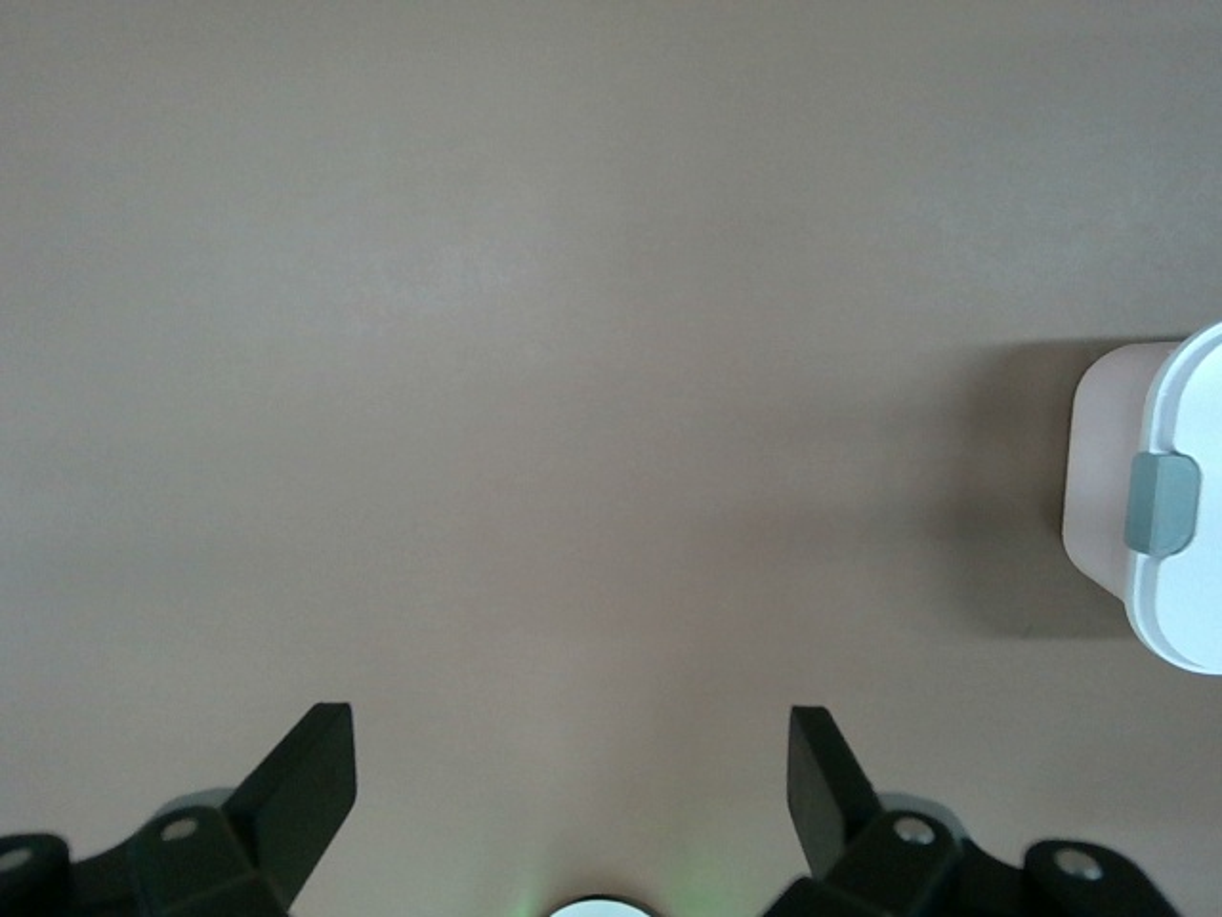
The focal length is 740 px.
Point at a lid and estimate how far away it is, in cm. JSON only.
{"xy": [1173, 526], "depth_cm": 46.5}
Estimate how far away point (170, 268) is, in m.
0.623
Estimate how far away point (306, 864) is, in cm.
12.8
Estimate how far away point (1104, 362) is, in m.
0.571
